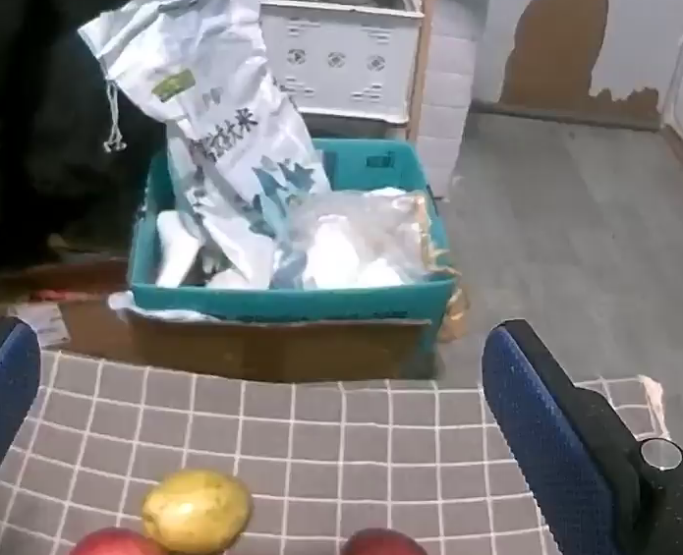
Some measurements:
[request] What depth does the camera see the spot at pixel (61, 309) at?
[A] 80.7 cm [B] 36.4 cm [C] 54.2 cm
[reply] [A] 80.7 cm
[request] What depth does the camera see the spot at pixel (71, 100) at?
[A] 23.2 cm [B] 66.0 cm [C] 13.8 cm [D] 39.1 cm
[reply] [B] 66.0 cm
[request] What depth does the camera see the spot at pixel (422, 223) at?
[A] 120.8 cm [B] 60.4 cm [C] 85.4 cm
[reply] [B] 60.4 cm
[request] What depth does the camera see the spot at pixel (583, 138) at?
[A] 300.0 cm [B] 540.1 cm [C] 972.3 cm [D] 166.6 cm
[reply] [D] 166.6 cm
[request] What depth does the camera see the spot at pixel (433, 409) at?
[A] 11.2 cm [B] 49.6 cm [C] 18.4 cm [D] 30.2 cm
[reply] [B] 49.6 cm
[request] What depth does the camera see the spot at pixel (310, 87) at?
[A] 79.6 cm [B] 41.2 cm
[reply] [A] 79.6 cm
